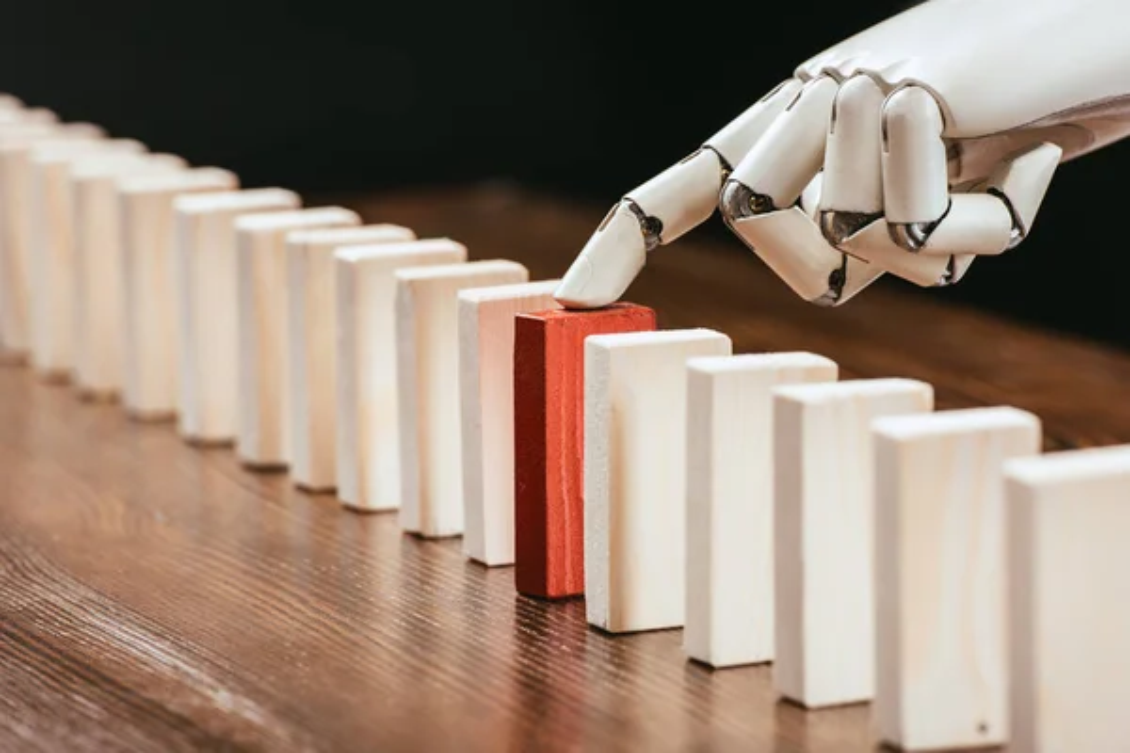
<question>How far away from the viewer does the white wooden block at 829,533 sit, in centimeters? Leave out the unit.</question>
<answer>82</answer>
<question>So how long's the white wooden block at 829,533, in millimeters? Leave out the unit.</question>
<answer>75</answer>
